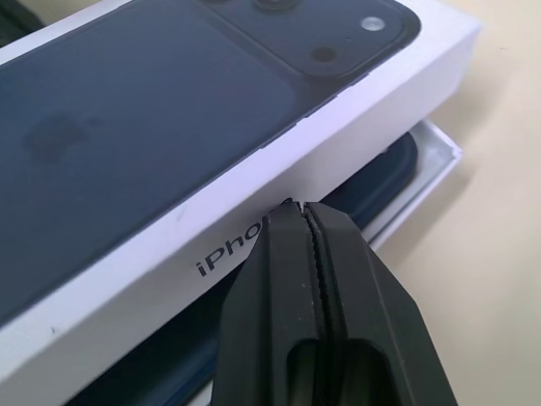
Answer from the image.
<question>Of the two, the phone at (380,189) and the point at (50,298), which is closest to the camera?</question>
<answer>the point at (50,298)</answer>
